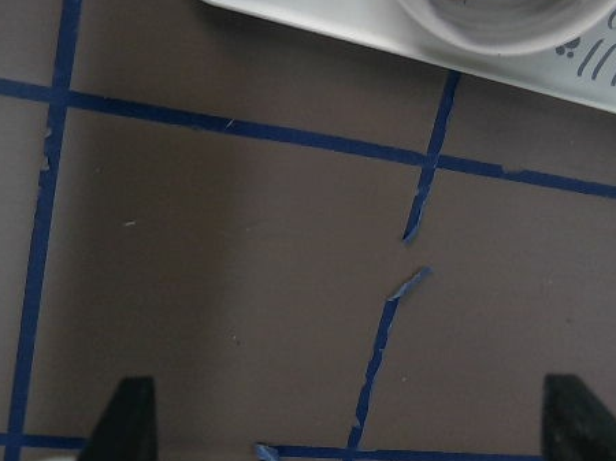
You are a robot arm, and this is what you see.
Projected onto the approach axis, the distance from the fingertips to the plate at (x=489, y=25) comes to 0.26 metres.
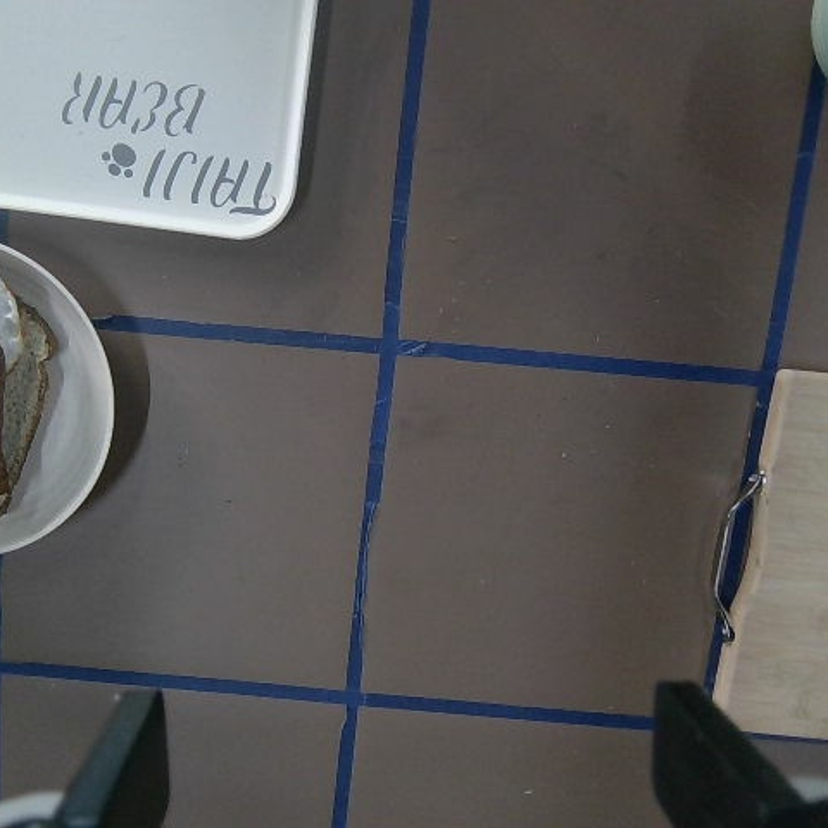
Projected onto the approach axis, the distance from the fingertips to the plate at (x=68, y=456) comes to 0.35 metres.
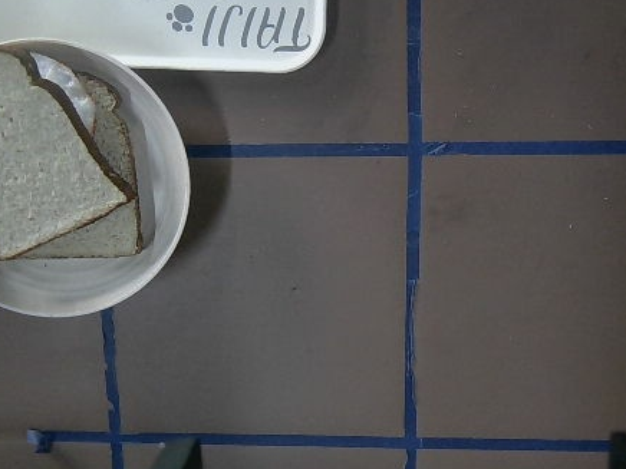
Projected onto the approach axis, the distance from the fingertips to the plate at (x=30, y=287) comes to 0.35 metres.
